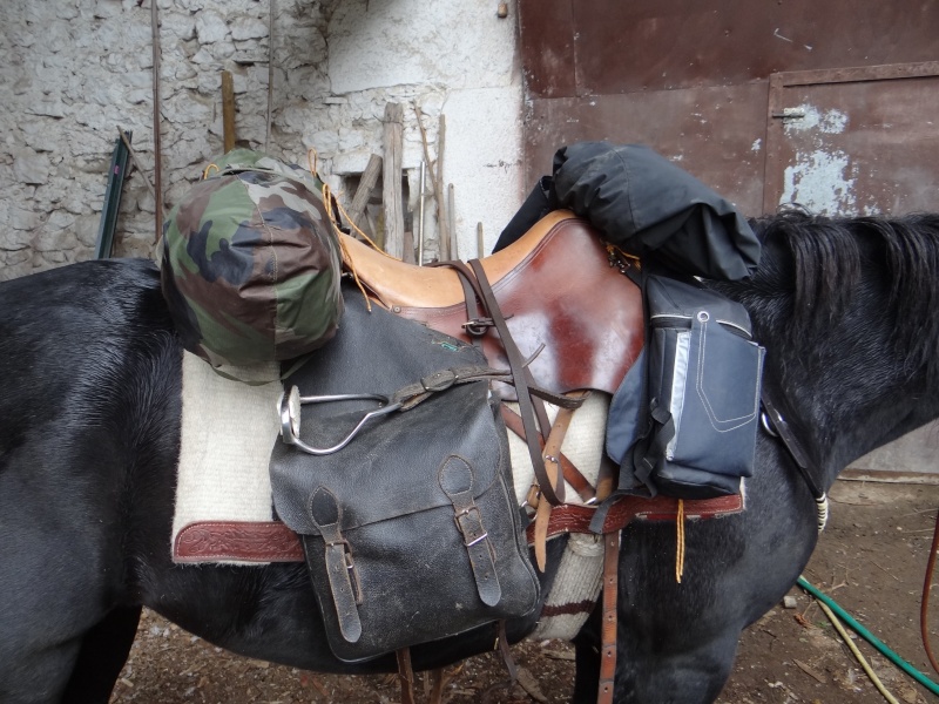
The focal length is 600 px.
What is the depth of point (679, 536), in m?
1.215
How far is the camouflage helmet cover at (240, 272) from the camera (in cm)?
98.4
